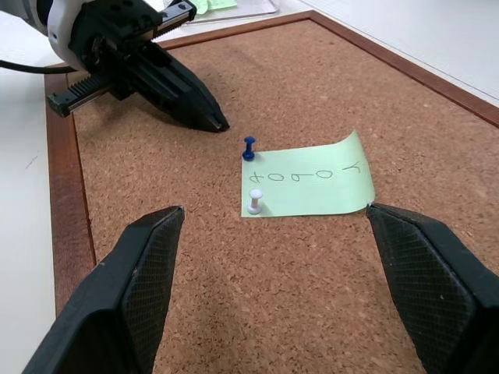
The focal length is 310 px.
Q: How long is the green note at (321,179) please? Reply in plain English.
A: About 7.5 cm, I think.
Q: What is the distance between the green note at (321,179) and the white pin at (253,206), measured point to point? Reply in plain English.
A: It comes to 4.5 cm.
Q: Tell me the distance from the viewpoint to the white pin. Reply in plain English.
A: 15.9 cm, roughly.
